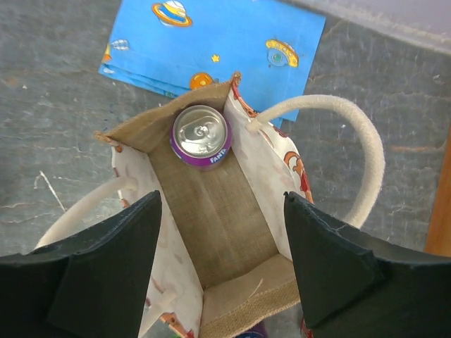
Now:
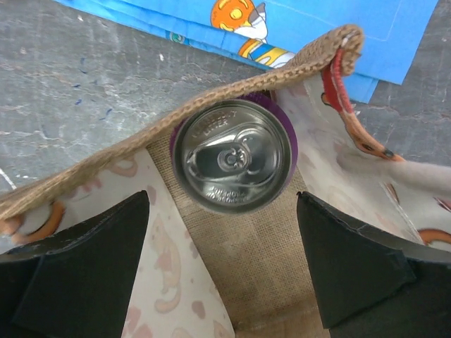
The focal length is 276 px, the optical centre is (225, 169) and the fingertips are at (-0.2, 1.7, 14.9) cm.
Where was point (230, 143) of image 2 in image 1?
[198, 126]
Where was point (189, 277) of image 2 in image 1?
[171, 237]
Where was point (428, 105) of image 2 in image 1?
[311, 133]
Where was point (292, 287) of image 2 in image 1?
[243, 255]
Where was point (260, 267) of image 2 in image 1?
[220, 240]
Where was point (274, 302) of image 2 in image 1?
[231, 268]
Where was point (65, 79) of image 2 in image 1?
[99, 115]
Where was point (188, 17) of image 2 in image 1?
[177, 84]
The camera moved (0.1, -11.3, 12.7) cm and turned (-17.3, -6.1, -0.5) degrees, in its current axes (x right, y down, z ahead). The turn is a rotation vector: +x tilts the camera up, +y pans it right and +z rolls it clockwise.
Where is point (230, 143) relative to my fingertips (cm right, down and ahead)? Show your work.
Same point in image 1: (198, 126)
Lens distortion: small
With the camera's turn undone = (198, 126) rotated by (17.3, 6.1, 0.5) degrees = (227, 34)
Shift in y = 34 - 143 = -109 px
Pixels from centre = 34 - 169 = -135 px
Depth = (focal length · move down - pixels from centre · move ahead) / shift = (276 · (-11.3) - (-135) · 12.7) / (-109) = (-3118.8 - (-1714.5)) / (-109) = -1404.3 / (-109) = 12.9 cm
Right of the camera = (x - centre x) · depth / focal length = (230 - 225) · 12.9 / 276 = 0.2 cm
Down from the camera = (y - centre y) · depth / focal length = (143 - 169) · 12.9 / 276 = -1.2 cm
From the fingertips = (right, down, depth) - fingertips = (0.2, -1.2, 12.9) - (-0.2, 1.7, 14.9) = (0.4, -2.9, -2.0) cm
If I closed now, would that point be between the fingertips? no
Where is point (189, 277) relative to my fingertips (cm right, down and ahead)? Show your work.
Same point in image 1: (171, 237)
Lens distortion: small
With the camera's turn undone = (171, 237) rotated by (17.3, 6.1, 0.5) degrees = (202, 152)
Shift in y = 152 - 277 = -125 px
Pixels from centre = 152 - 169 = -17 px
Depth = (focal length · move down - pixels from centre · move ahead) / shift = (276 · (-11.3) - (-17) · 12.7) / (-125) = (-3118.8 - (-215.9)) / (-125) = -2902.9 / (-125) = 23.2 cm
Right of the camera = (x - centre x) · depth / focal length = (189 - 225) · 23.2 / 276 = -3.0 cm
Down from the camera = (y - centre y) · depth / focal length = (277 - 169) · 23.2 / 276 = 9.1 cm
From the fingertips = (right, down, depth) - fingertips = (-3.0, 9.1, 23.2) - (-0.2, 1.7, 14.9) = (-2.8, 7.4, 8.3) cm
If I closed now, would that point be between the fingertips? no
